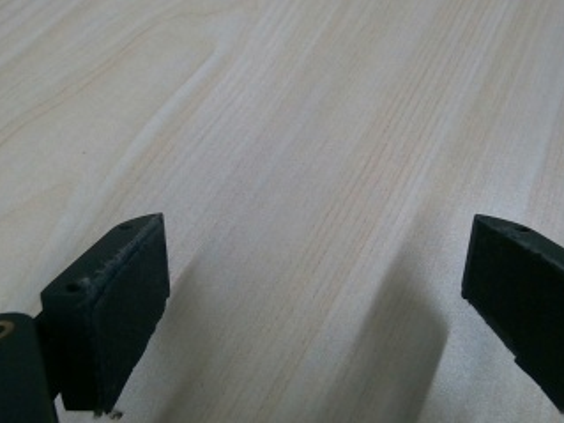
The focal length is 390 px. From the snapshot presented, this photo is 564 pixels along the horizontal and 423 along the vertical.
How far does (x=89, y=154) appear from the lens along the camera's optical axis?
12.6 centimetres

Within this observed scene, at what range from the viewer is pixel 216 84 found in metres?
0.140

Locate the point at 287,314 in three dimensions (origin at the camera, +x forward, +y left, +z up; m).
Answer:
(0.109, -0.001, -0.029)

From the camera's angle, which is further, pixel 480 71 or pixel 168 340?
pixel 480 71

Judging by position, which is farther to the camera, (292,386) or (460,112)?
(460,112)

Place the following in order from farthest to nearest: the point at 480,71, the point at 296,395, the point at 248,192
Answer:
1. the point at 480,71
2. the point at 248,192
3. the point at 296,395

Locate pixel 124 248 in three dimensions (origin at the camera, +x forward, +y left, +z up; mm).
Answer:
(73, 30, -7)

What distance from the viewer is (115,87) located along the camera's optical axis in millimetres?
138

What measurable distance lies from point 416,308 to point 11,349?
97 mm

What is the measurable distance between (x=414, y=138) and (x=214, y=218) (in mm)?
75

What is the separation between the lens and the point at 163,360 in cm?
10.3

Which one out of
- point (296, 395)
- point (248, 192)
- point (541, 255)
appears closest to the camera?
point (541, 255)

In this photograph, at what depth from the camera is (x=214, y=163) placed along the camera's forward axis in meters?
0.127

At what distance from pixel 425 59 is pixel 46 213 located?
0.146m

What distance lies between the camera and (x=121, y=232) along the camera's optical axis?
0.080 m

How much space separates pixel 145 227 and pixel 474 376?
9.5 centimetres

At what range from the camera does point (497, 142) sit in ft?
0.446

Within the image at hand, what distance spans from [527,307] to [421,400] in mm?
43

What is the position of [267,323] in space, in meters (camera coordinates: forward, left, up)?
(0.108, 0.004, -0.031)

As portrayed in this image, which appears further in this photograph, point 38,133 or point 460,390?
point 38,133

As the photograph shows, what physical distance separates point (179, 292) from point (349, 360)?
5.1 cm

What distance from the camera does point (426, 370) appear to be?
0.343ft

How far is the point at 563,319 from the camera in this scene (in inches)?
2.66
